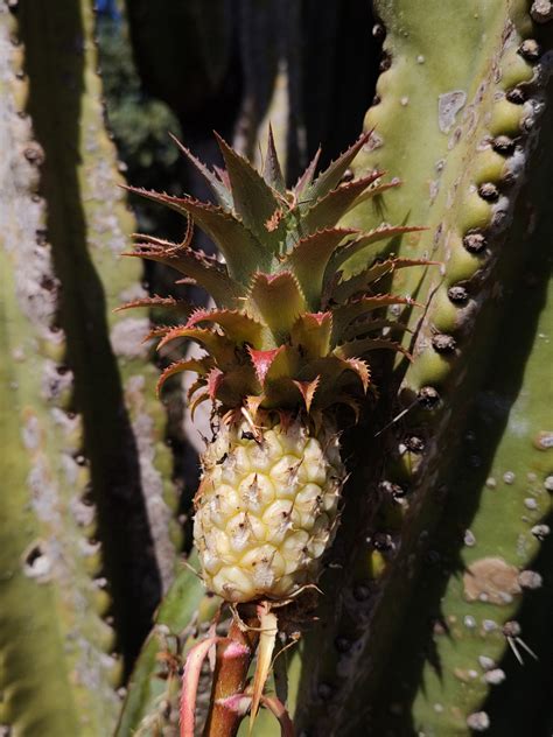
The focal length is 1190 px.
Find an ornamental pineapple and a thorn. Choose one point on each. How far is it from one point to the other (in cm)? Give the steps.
Ornamental pineapple: at (275, 359), depth: about 46.5 cm
Thorn: at (397, 418), depth: about 50.3 cm
Difference across the image: about 5.7 cm
Depth difference = 50.3 - 46.5 = 3.8 cm
Total distance = sqrt(difference across the image^2 + depth difference^2) = sqrt(5.7^2 + 3.8^2) = 6.9 cm
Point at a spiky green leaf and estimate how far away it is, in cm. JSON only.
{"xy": [218, 232], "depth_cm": 48.1}
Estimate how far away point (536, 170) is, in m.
0.504
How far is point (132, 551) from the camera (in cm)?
73.6
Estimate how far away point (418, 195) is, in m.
0.535
